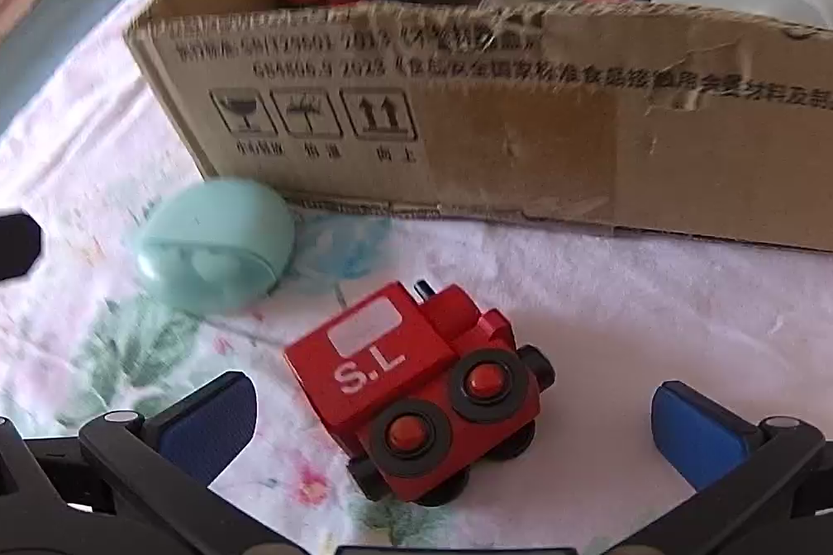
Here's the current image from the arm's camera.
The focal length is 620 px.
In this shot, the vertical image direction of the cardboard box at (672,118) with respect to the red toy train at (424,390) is up.
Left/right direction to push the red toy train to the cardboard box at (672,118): right.
